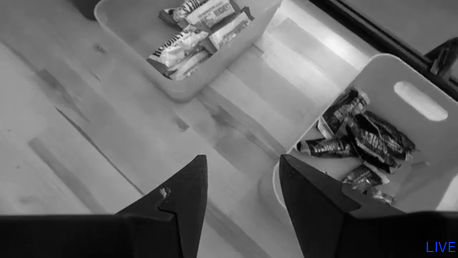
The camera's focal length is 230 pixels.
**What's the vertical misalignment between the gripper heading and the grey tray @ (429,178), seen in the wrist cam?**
8.1 cm down

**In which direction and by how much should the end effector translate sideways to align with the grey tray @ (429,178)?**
20.3 cm to the right

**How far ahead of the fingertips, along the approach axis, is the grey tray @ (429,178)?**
11.3 cm

